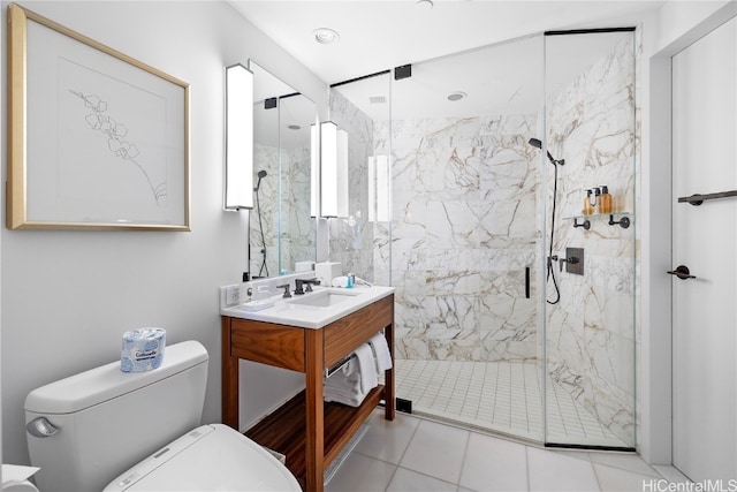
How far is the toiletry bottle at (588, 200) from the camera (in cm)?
221.9
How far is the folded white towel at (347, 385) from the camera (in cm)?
205.1
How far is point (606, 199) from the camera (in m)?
2.07
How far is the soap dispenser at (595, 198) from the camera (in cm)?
213.3
